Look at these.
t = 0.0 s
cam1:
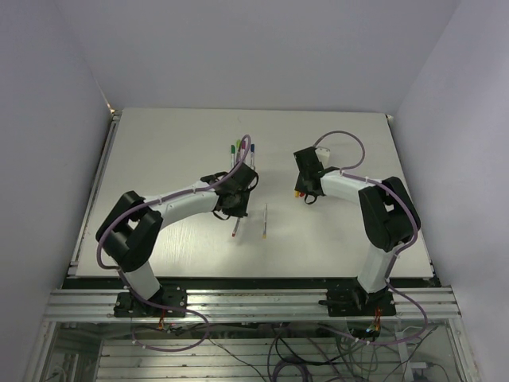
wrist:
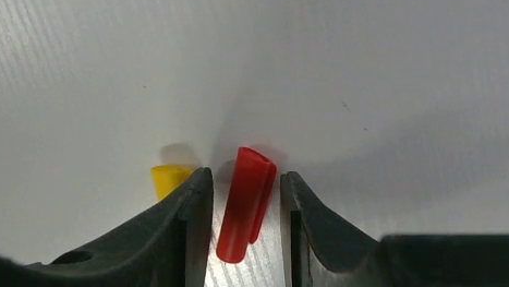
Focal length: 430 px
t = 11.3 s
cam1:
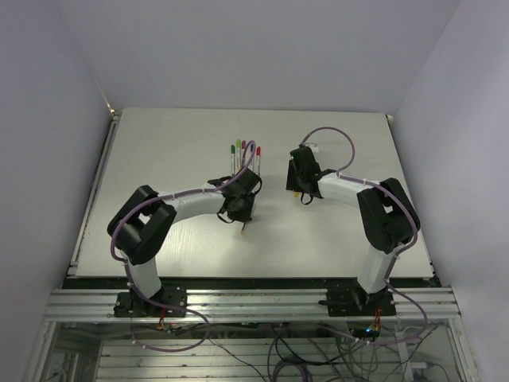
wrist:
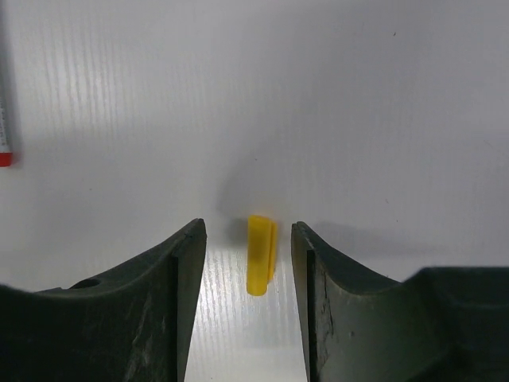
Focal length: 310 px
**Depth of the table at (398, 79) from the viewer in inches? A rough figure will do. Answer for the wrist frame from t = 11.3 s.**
6

